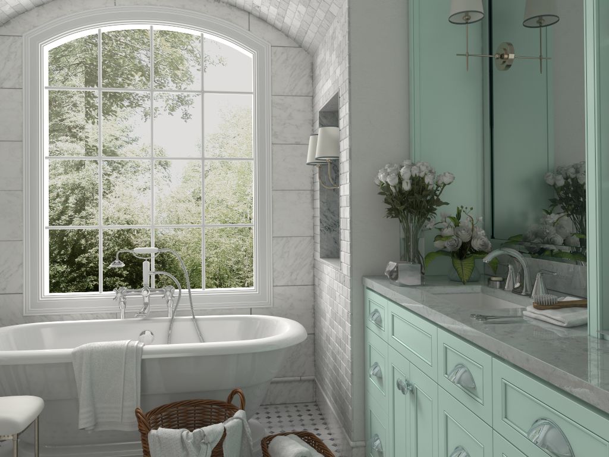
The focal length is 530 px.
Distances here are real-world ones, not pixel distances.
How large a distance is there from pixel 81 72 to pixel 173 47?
62.4 inches

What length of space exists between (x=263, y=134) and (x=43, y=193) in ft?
5.54

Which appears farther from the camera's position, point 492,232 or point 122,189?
point 122,189

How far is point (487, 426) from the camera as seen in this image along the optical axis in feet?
5.19

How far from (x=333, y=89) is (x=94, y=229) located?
21.8 feet

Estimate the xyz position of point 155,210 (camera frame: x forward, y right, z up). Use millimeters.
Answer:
(8946, -2529, -79)

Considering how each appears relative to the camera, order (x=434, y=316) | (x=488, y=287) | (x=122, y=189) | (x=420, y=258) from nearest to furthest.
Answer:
1. (x=434, y=316)
2. (x=488, y=287)
3. (x=420, y=258)
4. (x=122, y=189)

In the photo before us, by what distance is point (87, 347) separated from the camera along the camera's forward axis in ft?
9.37

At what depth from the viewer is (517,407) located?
1.43 metres

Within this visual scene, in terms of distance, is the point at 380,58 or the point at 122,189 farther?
the point at 122,189

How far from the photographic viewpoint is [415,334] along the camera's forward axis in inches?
86.5

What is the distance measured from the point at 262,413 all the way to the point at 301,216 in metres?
1.52

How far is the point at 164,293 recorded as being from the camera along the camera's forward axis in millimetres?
3836

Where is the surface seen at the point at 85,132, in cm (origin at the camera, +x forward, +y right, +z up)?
(879, -365, 122)

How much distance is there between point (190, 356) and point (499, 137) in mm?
2123

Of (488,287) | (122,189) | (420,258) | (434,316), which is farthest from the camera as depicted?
(122,189)

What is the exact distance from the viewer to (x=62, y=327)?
11.9 ft

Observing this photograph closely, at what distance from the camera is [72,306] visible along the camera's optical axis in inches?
154

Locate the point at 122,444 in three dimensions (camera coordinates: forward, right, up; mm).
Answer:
(3121, -1076, -1412)

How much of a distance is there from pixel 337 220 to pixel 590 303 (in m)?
2.46

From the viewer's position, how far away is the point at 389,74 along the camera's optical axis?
3.03m

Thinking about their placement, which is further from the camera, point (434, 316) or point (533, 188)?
point (533, 188)

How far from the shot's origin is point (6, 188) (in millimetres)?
3845
